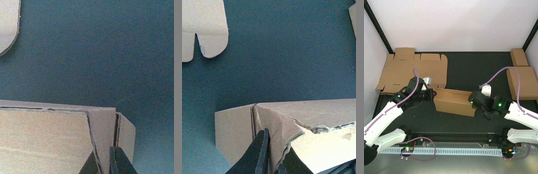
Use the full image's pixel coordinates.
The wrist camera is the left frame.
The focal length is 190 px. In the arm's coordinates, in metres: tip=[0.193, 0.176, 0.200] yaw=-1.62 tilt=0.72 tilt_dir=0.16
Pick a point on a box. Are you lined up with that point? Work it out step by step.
Box: pixel (18, 149)
Where the gripper would land, going straight down: (131, 145)
Error right in the picture ≈ -0.104 m
Error up in the picture ≈ -0.001 m
Picture right, in the arm's axes = (cos(yaw), sin(yaw)) = (cos(-1.62), sin(-1.62)) = (-0.049, -0.999)
Picture up, in the arm's axes = (-sin(yaw), cos(yaw)) = (0.999, -0.049)
Move = error right · picture right + error up · picture up = -0.104 · (-0.049, -0.999) + (-0.001) · (0.999, -0.049) = (0.004, 0.104) m
New position = tip + move = (0.193, 0.176) + (0.004, 0.104) = (0.197, 0.280) m
Distance to move = √(0.004² + 0.104²) = 0.104 m
Lined up (within 0.02 m)? 0.104 ≥ 0.02, so no
